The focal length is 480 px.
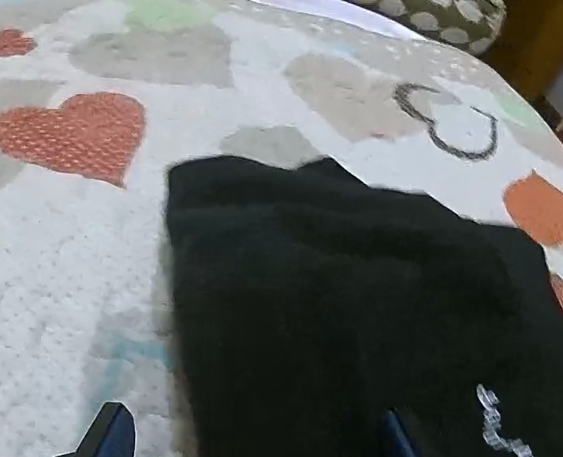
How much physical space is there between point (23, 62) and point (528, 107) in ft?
1.870

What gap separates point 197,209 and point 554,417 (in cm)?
16.5

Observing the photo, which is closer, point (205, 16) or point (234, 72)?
point (234, 72)

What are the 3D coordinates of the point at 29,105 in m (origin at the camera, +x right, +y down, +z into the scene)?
(-0.150, -0.080, 0.254)

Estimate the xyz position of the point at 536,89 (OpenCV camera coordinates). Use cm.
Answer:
(141.9, -82.2, 232.1)

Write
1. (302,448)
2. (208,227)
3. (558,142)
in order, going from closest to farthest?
1. (302,448)
2. (208,227)
3. (558,142)

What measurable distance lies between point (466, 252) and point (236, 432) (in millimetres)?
115

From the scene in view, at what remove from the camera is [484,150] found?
1.285 ft

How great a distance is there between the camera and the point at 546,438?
148 millimetres

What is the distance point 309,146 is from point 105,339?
186 mm

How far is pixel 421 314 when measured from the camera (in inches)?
6.39

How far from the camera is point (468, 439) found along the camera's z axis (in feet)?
0.471

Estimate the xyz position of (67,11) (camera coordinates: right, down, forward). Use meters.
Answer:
(-0.176, -0.192, 0.348)

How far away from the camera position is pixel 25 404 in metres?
0.137

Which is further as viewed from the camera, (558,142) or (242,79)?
(558,142)

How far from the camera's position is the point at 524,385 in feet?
0.532

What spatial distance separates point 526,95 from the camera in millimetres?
2350

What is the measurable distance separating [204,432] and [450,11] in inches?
25.65

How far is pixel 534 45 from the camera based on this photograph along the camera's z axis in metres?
2.307

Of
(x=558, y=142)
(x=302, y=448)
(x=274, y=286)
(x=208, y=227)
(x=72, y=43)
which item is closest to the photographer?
(x=302, y=448)

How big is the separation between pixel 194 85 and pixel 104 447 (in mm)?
271

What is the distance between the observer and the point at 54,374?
14.8 centimetres

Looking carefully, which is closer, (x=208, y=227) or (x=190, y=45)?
(x=208, y=227)
